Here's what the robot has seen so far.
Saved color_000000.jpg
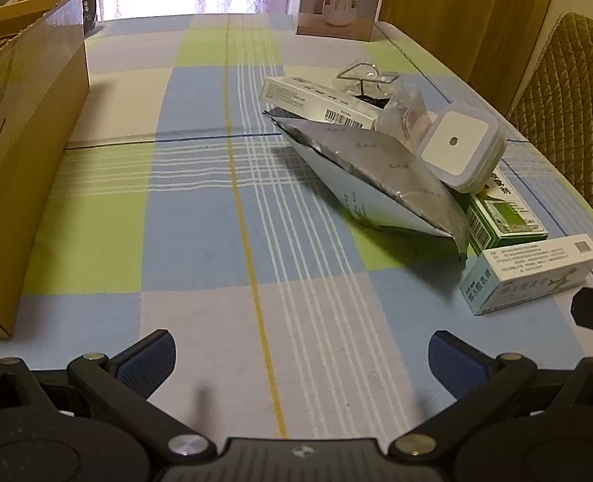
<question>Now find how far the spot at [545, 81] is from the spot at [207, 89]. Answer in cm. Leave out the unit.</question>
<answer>84.0</answer>
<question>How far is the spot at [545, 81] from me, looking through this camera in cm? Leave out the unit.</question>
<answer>77.0</answer>
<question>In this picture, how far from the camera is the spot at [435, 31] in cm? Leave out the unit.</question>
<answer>77.1</answer>
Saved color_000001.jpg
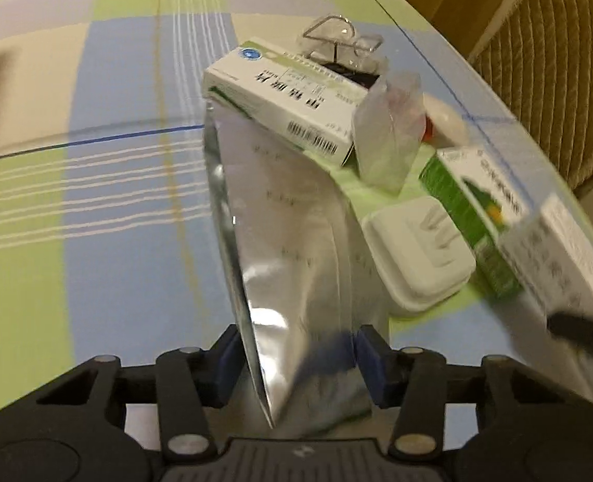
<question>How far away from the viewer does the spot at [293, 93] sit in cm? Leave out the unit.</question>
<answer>26.2</answer>
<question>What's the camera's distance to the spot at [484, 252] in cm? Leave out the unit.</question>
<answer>23.8</answer>
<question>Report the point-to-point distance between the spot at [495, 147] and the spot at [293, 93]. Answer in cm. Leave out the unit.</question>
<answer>21.4</answer>
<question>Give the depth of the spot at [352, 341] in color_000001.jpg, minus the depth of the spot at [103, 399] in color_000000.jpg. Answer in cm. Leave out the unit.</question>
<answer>6.0</answer>
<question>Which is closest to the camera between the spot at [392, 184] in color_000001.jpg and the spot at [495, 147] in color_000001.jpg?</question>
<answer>spot at [392, 184] in color_000001.jpg</answer>
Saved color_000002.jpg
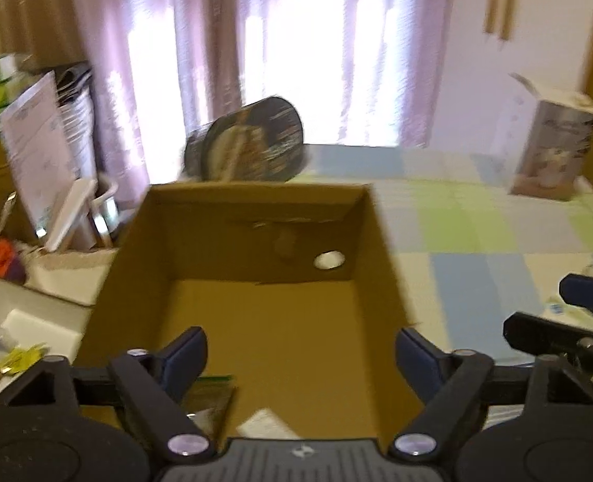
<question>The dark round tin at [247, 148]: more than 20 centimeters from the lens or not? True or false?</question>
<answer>True.</answer>
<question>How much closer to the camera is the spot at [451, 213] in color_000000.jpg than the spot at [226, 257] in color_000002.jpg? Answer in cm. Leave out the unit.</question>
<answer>16.8</answer>
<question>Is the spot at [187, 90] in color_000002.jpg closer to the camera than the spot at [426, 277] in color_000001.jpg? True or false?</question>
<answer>False.</answer>
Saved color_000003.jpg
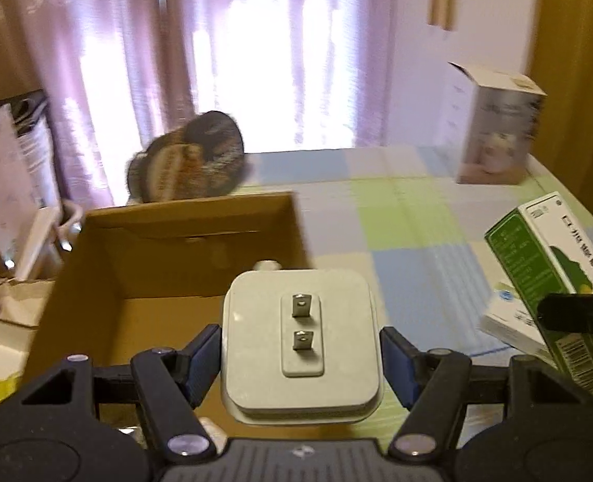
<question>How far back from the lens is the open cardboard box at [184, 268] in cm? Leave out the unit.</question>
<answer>40.2</answer>
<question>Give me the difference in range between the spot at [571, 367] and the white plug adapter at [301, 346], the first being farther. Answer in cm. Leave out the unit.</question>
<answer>4.5</answer>
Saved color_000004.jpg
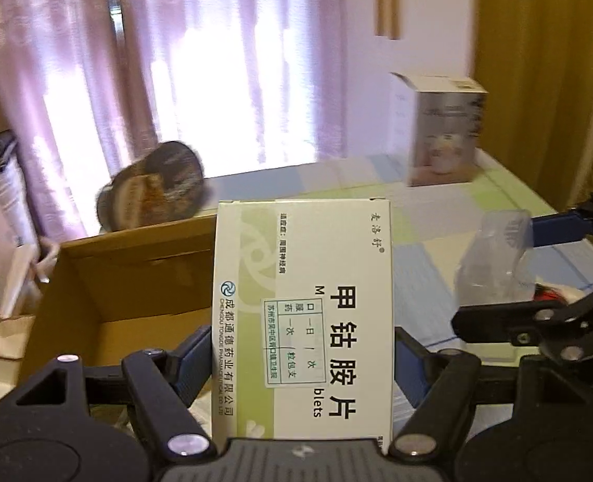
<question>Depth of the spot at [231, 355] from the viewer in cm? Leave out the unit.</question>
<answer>12.0</answer>
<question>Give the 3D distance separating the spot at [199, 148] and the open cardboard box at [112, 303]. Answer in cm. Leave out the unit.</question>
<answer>122.2</answer>
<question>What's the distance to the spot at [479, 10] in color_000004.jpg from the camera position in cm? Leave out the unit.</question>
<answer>62.7</answer>
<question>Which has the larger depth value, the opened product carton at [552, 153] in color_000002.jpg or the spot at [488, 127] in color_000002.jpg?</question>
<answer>spot at [488, 127] in color_000002.jpg</answer>
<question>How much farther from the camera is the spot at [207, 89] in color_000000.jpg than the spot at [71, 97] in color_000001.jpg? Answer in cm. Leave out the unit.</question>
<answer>17.4</answer>
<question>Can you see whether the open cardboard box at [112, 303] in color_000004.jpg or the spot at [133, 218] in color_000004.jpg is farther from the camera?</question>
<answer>spot at [133, 218] in color_000004.jpg</answer>
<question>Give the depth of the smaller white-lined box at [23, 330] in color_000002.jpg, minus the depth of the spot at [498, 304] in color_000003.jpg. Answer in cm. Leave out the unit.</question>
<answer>27.5</answer>
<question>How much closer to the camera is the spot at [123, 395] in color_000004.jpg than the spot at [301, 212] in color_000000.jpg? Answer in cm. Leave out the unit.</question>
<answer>20.7</answer>
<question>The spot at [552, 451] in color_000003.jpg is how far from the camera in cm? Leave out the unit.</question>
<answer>5.1</answer>
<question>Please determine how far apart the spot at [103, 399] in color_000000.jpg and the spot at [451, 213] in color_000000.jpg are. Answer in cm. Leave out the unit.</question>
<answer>22.2</answer>
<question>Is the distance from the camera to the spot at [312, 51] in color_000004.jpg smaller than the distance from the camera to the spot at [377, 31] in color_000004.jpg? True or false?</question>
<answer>False.</answer>
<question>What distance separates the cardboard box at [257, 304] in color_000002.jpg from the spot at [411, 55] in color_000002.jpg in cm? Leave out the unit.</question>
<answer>130.5</answer>
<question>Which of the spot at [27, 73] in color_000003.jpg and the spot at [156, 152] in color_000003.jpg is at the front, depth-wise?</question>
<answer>spot at [156, 152] in color_000003.jpg</answer>
